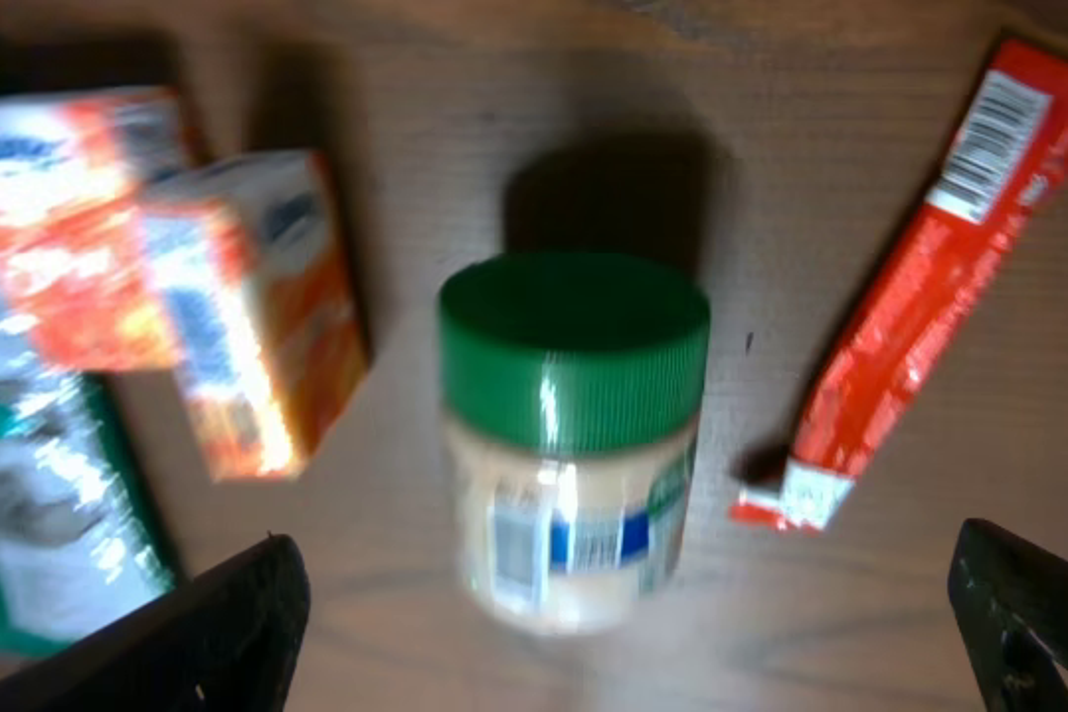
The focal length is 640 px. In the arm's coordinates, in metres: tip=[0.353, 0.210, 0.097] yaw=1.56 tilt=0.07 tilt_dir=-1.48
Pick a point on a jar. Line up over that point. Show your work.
Jar: pixel (574, 327)
Where the gripper would land: (631, 425)
Gap right in the picture ≈ -0.013 m
Gap up in the picture ≈ 0.018 m
Picture right, in the arm's axes = (cos(yaw), sin(yaw)) = (cos(1.56), sin(1.56)) = (0.011, 1.000)
Picture up, in the arm's axes = (-sin(yaw), cos(yaw)) = (-1.000, 0.011)
Move = gap right × picture right + gap up × picture up = -0.013 × (0.011, 1.000) + 0.018 × (-1.000, 0.011) = (-0.018, -0.013) m
New position = tip + move = (0.353, 0.210) + (-0.018, -0.013) = (0.335, 0.197) m
Length of the move = √((-0.018)² + (-0.013)²) = 0.022 m
Lined up to begin with (within 0.02 m)? 0.022 ≥ 0.02, so no
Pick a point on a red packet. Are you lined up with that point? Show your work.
Red packet: pixel (1041, 105)
Where the gripper would land: (631, 425)
Gap right in the picture ≈ 0.094 m
Gap up in the picture ≈ 0.062 m
Picture right, in the arm's axes = (cos(yaw), sin(yaw)) = (cos(1.56), sin(1.56)) = (0.011, 1.000)
Picture up, in the arm's axes = (-sin(yaw), cos(yaw)) = (-1.000, 0.011)
Move = gap right × picture right + gap up × picture up = 0.094 × (0.011, 1.000) + 0.062 × (-1.000, 0.011) = (-0.061, 0.095) m
New position = tip + move = (0.353, 0.210) + (-0.061, 0.095) = (0.292, 0.305) m
Length of the move = √((-0.061)² + 0.095²) = 0.113 m
Lined up (within 0.02 m)? 0.113 ≥ 0.02, so no
